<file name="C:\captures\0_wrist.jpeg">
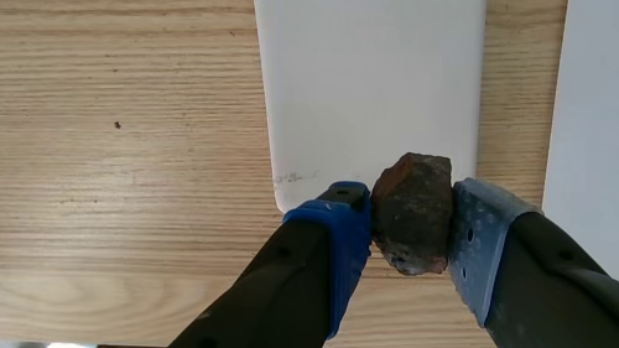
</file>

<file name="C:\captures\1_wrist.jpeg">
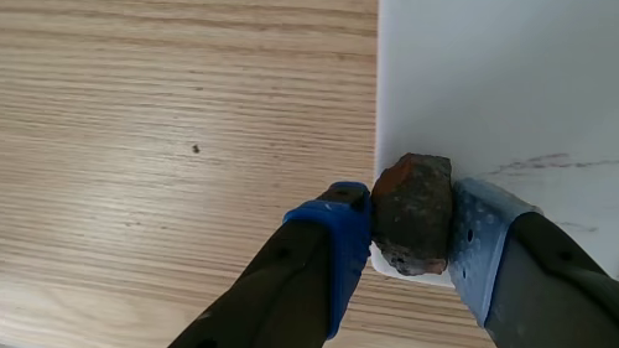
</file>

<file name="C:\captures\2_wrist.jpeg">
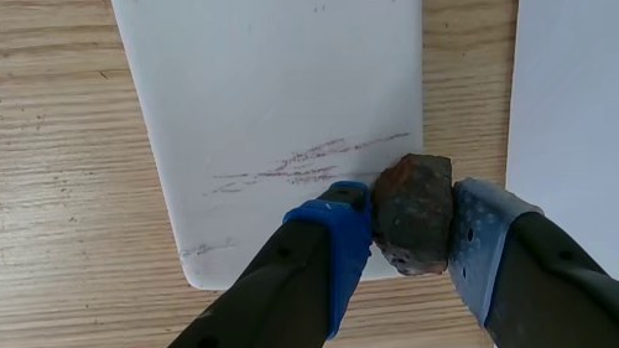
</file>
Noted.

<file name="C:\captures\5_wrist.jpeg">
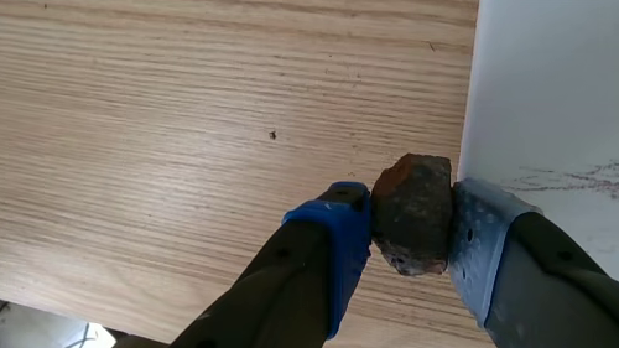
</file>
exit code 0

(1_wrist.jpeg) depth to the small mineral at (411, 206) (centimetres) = 12
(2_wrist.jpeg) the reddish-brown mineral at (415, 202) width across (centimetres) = 2
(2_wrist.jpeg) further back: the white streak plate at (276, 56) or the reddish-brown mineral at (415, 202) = reddish-brown mineral
